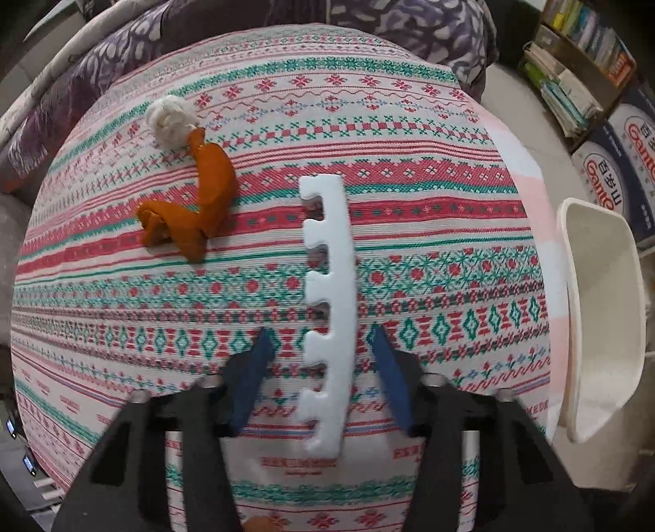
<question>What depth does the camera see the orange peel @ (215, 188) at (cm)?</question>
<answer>roughly 12.7 cm</answer>
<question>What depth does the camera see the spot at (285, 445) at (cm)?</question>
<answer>roughly 10.9 cm</answer>
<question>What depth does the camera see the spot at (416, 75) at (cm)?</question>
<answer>roughly 16.8 cm</answer>
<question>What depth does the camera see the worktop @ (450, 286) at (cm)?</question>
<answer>roughly 12.5 cm</answer>
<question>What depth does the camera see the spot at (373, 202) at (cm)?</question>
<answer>roughly 13.9 cm</answer>
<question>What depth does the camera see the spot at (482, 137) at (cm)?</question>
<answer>roughly 15.2 cm</answer>
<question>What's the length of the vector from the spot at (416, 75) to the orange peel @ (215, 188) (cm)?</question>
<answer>roughly 20.2 cm</answer>
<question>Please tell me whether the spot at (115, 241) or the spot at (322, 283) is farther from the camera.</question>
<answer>the spot at (115, 241)</answer>
